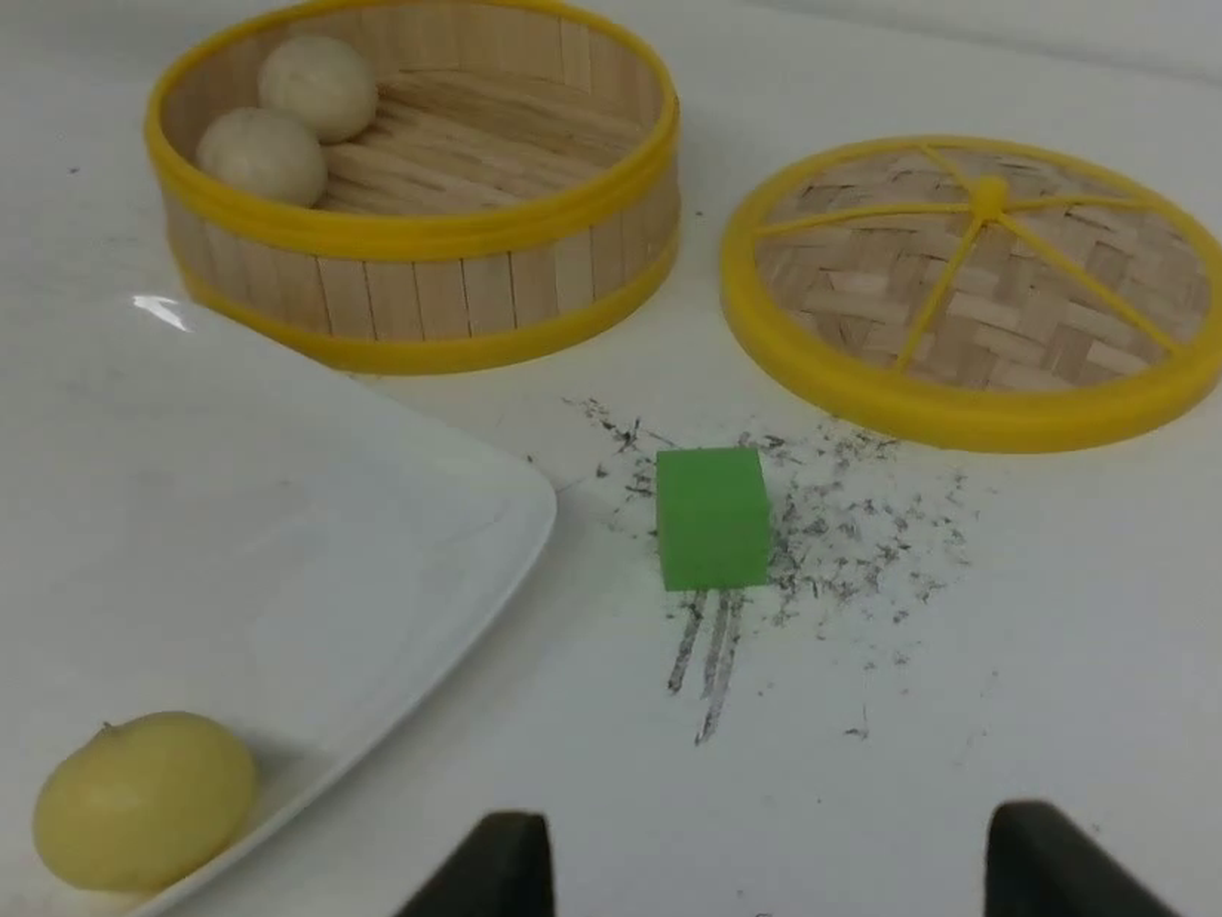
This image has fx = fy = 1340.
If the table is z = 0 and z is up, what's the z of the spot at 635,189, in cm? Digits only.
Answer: 5.5
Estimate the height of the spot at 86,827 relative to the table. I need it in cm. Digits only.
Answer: 3.9
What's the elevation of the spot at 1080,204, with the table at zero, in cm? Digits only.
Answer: 3.4
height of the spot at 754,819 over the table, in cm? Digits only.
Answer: 0.0
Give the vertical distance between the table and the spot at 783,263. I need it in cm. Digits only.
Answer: 2.1
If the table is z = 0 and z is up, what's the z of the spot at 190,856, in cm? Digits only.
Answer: 2.6
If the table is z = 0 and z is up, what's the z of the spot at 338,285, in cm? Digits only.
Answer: 3.8
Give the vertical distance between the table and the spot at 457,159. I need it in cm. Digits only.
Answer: 2.8
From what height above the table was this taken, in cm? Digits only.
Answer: 32.3
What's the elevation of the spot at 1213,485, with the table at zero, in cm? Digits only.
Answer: 0.0
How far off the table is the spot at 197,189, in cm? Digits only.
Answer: 6.0
